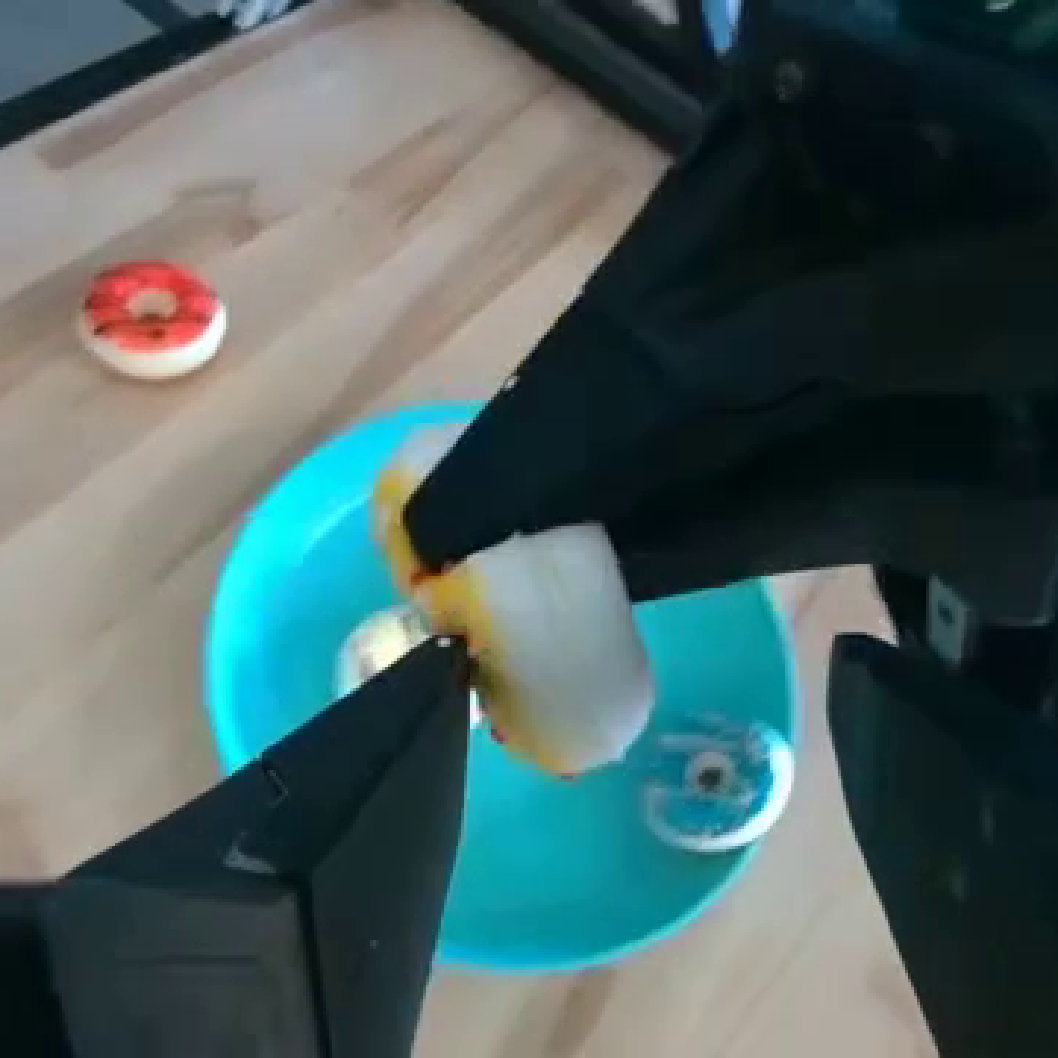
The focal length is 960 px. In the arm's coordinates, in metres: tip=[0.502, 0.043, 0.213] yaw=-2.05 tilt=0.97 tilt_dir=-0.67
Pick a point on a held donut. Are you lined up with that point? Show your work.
Held donut: at (542, 662)
Spot straight below the gripper: (657, 707)
Gap right in the picture ≈ -0.016 m
Gap up in the picture ≈ 0.002 m
Picture right, in the arm's axes = (cos(yaw), sin(yaw)) = (cos(-2.05), sin(-2.05)) = (-0.461, -0.887)
Picture up, in the arm's axes = (-sin(yaw), cos(yaw)) = (0.887, -0.461)
Move = gap right × picture right + gap up × picture up = -0.016 × (-0.461, -0.887) + 0.002 × (0.887, -0.461) = (0.009, 0.013) m
New position = tip + move = (0.502, 0.043) + (0.009, 0.013) = (0.511, 0.056) m
Length of the move = √(0.009² + 0.013²) = 0.016 m
Lined up (within 0.02 m)? 0.016 < 0.02, so yes
